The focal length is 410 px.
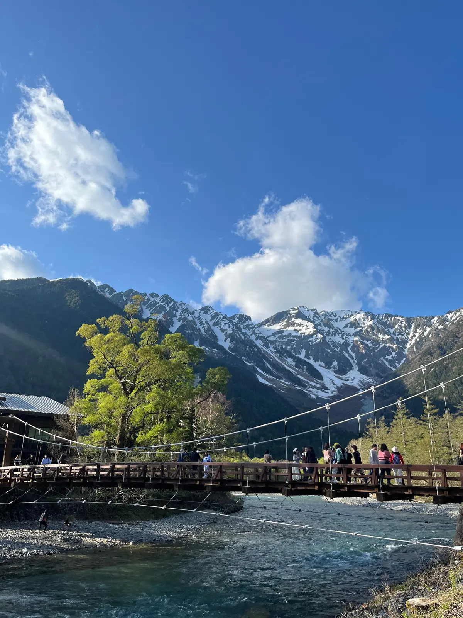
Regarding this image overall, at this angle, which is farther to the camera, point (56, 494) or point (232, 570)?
point (56, 494)

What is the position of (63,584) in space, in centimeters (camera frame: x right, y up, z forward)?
(-590, -965, 1438)

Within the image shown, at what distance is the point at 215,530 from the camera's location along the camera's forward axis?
25078 mm

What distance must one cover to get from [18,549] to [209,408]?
923 inches

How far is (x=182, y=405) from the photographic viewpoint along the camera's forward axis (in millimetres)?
31328

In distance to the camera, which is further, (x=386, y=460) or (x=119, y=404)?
(x=119, y=404)

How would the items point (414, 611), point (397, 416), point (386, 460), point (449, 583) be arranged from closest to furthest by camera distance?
point (414, 611) < point (449, 583) < point (386, 460) < point (397, 416)

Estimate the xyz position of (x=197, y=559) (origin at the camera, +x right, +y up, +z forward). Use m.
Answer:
(-1.48, -11.01, 18.05)

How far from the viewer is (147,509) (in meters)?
27.5

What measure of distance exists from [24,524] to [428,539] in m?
21.7

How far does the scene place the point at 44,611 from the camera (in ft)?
39.8

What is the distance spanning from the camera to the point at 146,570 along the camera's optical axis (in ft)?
53.7

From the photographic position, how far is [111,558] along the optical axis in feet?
58.6

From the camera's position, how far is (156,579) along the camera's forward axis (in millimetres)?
15250

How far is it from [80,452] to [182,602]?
1980 cm

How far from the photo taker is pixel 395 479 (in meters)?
17.1

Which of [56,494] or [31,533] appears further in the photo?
[56,494]

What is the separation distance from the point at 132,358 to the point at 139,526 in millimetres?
9956

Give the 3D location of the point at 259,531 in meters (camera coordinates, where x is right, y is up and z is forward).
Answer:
(1.72, -13.52, 24.97)

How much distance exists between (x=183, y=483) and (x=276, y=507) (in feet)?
75.5

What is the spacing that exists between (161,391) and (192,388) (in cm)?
352

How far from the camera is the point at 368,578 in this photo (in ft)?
49.8

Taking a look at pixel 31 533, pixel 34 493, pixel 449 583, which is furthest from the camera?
pixel 34 493
